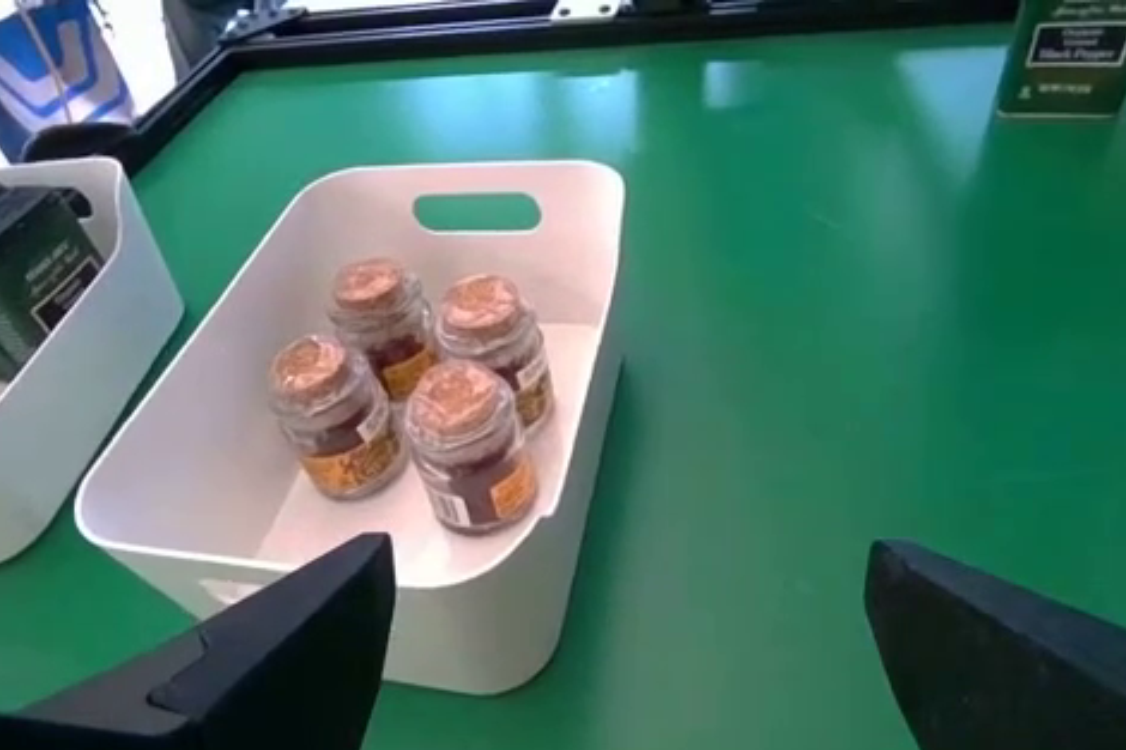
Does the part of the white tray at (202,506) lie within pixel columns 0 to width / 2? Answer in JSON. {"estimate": "yes"}
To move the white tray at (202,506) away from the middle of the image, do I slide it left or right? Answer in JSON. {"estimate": "left"}
